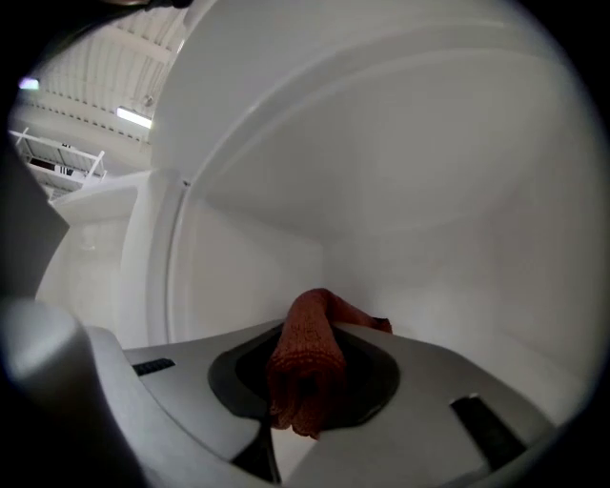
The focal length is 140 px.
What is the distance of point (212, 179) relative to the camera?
0.076 meters

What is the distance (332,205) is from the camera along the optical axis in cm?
10.6

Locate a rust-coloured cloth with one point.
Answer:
(306, 368)

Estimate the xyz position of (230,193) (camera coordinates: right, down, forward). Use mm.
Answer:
(-51, -33, 88)

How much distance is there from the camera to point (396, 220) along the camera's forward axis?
0.126m

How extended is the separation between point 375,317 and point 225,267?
0.159 meters

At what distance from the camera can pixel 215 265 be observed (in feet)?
0.293

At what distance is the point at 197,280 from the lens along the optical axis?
7.8 cm

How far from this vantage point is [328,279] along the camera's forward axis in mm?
179

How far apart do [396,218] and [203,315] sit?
17.5 cm

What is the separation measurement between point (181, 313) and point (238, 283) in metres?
0.045

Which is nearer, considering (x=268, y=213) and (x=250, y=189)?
(x=250, y=189)

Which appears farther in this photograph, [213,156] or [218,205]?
[218,205]

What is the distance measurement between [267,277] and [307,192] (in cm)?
8.1

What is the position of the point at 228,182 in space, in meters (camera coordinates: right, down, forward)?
(-0.048, -0.038, 0.080)

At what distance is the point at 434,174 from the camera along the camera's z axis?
0.070m

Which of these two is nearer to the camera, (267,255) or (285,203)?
(285,203)

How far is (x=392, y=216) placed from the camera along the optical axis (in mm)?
120
